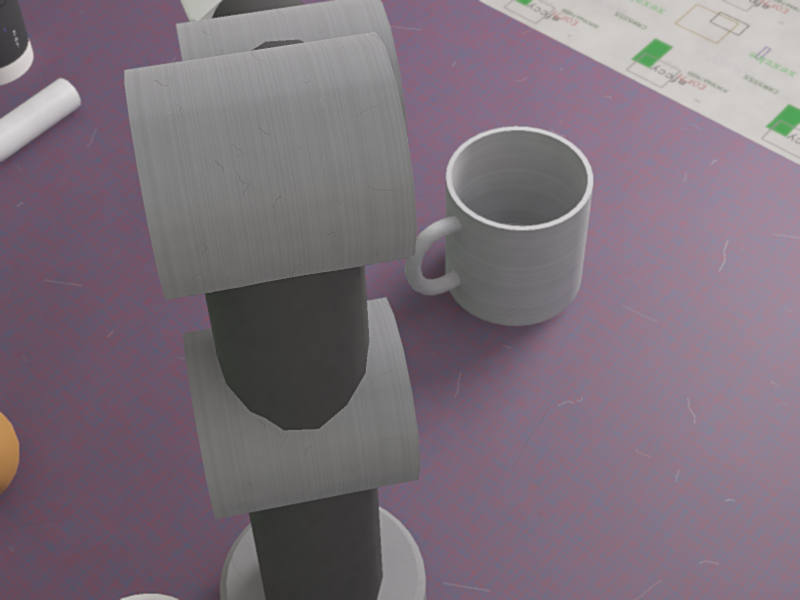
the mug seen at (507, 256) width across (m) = 0.096
